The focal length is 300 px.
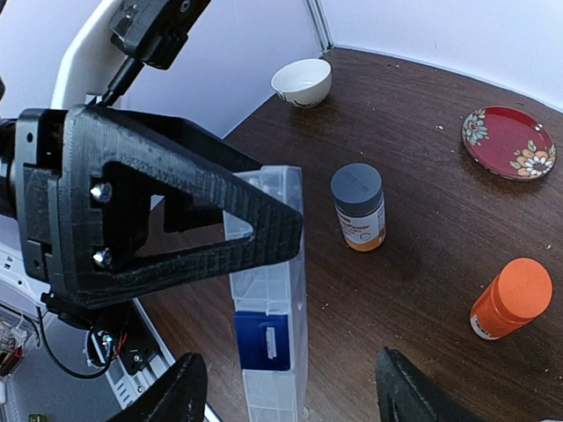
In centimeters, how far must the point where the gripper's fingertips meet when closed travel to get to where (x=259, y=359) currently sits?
1.6

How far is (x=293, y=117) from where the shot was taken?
1.837ft

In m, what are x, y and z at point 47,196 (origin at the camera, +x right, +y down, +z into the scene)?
(-0.076, -0.004, 0.074)

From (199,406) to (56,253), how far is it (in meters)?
0.073

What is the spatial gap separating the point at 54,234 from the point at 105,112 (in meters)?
0.041

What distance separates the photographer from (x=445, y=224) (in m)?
0.342

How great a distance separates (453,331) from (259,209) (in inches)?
11.59

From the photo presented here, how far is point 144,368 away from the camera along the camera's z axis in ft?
1.168

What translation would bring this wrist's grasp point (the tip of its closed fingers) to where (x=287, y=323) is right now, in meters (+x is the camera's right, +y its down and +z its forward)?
(-0.001, -0.014, 0.009)

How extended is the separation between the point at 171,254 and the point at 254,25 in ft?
2.115

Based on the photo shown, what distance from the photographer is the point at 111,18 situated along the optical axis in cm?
9.3

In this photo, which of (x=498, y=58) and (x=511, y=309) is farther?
(x=498, y=58)

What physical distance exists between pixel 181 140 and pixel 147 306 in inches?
14.29

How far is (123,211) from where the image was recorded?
3.48 inches

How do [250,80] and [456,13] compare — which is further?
[250,80]

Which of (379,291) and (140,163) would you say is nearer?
(140,163)

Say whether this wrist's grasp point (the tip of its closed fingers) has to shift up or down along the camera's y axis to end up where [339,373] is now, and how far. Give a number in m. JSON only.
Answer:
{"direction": "down", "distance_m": 0.125}

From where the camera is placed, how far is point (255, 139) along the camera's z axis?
21.94 inches

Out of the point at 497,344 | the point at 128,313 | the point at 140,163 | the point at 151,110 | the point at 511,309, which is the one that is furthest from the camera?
the point at 151,110

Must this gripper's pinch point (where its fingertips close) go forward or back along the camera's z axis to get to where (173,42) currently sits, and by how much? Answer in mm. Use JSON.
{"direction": "forward", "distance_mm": 22}

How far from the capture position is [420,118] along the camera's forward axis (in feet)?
1.491

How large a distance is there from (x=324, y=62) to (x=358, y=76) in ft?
0.315

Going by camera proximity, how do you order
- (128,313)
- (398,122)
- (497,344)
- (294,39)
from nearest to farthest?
1. (497,344)
2. (128,313)
3. (398,122)
4. (294,39)

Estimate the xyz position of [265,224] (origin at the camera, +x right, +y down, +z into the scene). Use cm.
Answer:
(-0.6, 0.5, 9.0)

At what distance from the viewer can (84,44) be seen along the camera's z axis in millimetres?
90

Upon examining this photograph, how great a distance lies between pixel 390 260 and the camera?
34.3 cm

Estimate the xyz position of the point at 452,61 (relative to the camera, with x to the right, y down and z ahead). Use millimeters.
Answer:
(351, -310, 507)
